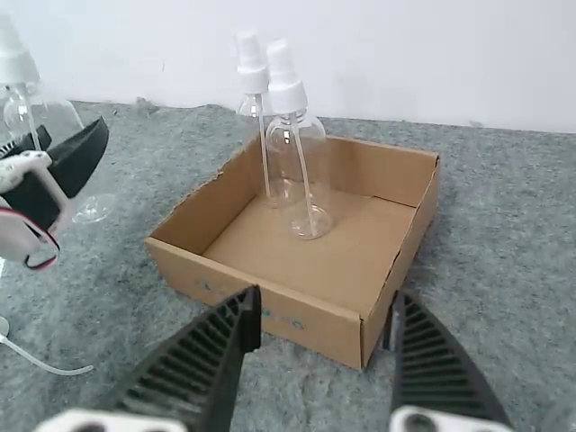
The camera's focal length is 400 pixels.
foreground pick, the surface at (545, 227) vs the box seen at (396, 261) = The box seen at (396, 261).
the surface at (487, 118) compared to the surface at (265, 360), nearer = The surface at (265, 360).
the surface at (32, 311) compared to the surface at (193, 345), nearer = The surface at (193, 345).
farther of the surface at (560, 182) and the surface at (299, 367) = The surface at (560, 182).
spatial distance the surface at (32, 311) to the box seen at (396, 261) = 33.3 centimetres.
